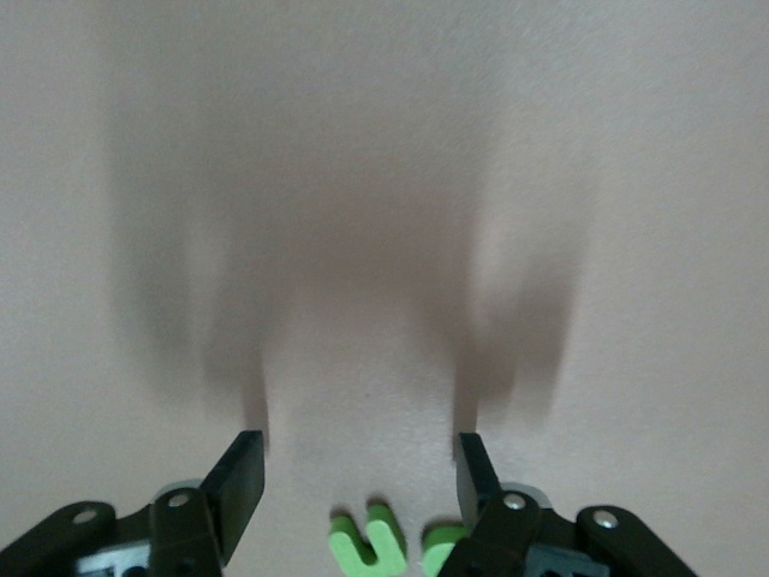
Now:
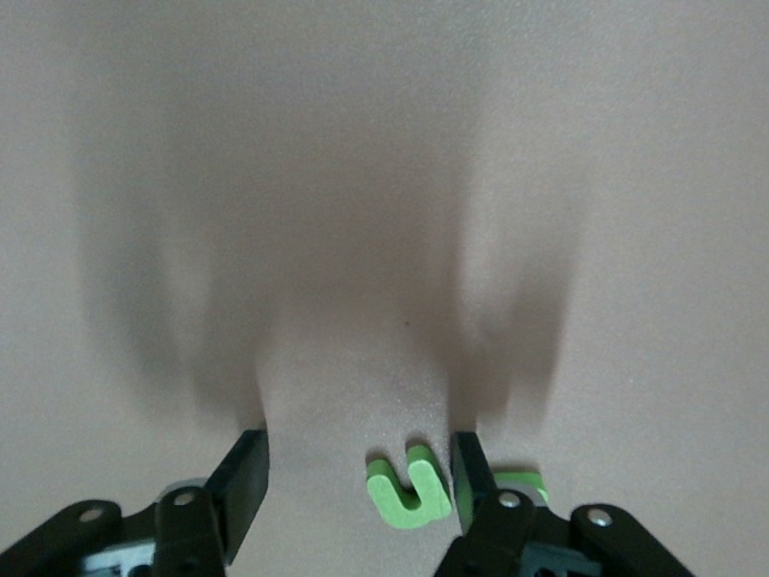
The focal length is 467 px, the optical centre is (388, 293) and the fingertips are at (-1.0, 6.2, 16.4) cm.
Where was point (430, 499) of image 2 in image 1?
[387, 557]
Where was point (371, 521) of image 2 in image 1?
[333, 572]
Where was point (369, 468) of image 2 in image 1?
[332, 523]
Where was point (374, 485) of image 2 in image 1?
[335, 541]
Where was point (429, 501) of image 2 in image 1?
[386, 559]
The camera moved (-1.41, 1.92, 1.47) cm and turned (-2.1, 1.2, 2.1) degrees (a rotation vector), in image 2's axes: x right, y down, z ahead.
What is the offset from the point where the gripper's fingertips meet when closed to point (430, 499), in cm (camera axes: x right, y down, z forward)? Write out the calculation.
In image 1: (387, 557)
Lens distortion: small
Without the rotation = (387, 557) rotated by (2.1, -1.2, -2.1) degrees = (387, 535)
Shift in x = 387 − 430 = -43 px
Pixels from centre = 387 − 388 = -1 px
Depth = (focal length × move right − pixels from centre × move ahead) / shift = (467 × (-1.41) − (-1) × 1.47) / (-43) = (-658.47 − (-1.47)) / (-43) = -657 / (-43) = 15.3 cm
Right of the camera = (x − centre x) × depth / focal length = (430 − 388) × 15.3 / 467 = 1.4 cm
Down from the camera = (y − centre y) × depth / focal length = (499 − 293) × 15.3 / 467 = 6.7 cm
From the fingertips = (right, down, depth) − fingertips = (1.4, 6.7, 15.3) − (-1.0, 6.2, 16.4) = (2.4, 0.5, -1.1) cm
Between the fingers? maybe
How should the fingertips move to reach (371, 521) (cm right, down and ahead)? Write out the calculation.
In image 1: (333, 572)
Lens distortion: small
Without the rotation = (333, 572) rotated by (2.1, -1.2, -2.1) degrees = (334, 552)
Shift in x = 334 − 371 = -37 px
Pixels from centre = 334 − 388 = -54 px
Depth = (focal length × move right − pixels from centre × move ahead) / shift = (467 × (-1.41) − (-54) × 1.47) / (-37) = (-658.47 − (-79.38)) / (-37) = -579.09 / (-37) = 15.7 cm
Right of the camera = (x − centre x) × depth / focal length = (371 − 388) × 15.7 / 467 = -0.6 cm
Down from the camera = (y − centre y) × depth / focal length = (521 − 293) × 15.7 / 467 = 7.7 cm
From the fingertips = (right, down, depth) − fingertips = (-0.6, 7.7, 15.7) − (-1.0, 6.2, 16.4) = (0.4, 1.5, -0.7) cm
Between the fingers? maybe
